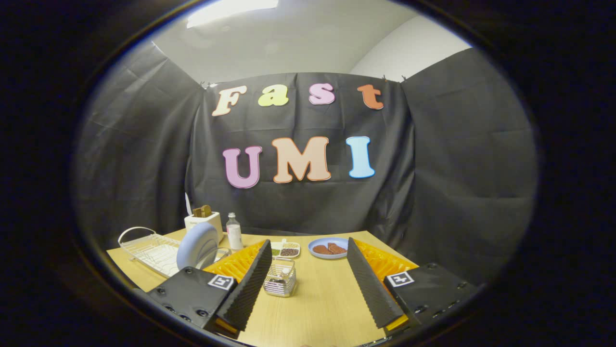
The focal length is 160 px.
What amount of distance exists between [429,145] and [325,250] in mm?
923

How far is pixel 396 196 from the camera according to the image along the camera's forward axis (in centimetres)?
89.6

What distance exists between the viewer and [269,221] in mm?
938

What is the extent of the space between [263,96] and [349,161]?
0.843 meters

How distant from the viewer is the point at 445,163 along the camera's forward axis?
660 millimetres

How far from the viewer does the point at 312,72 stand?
3.390 feet

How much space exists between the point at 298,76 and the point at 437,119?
1109mm

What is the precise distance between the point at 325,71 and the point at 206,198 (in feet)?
8.592

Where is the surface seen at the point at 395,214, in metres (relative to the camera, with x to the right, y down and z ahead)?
(0.525, 0.249, 0.873)

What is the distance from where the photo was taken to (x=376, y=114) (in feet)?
3.185

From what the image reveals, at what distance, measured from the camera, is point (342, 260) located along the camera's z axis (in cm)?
50.3

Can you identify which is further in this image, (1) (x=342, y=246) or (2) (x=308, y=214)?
(2) (x=308, y=214)

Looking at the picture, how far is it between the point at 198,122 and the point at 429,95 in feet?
5.614

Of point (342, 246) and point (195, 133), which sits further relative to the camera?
point (195, 133)

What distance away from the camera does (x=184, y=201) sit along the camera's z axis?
83.9cm

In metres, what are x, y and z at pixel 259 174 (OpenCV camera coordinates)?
(-0.330, -0.036, 0.951)

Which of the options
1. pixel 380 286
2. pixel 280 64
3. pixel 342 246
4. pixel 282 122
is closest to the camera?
pixel 380 286

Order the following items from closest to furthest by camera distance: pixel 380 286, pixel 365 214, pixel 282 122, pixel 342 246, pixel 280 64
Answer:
pixel 380 286 < pixel 342 246 < pixel 365 214 < pixel 282 122 < pixel 280 64

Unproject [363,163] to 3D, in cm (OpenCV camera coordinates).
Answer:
(31.2, -11.7, 93.2)

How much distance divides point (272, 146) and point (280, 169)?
7.16 inches

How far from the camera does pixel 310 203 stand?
0.935 m

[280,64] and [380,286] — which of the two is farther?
[280,64]

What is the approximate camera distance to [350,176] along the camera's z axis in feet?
3.053
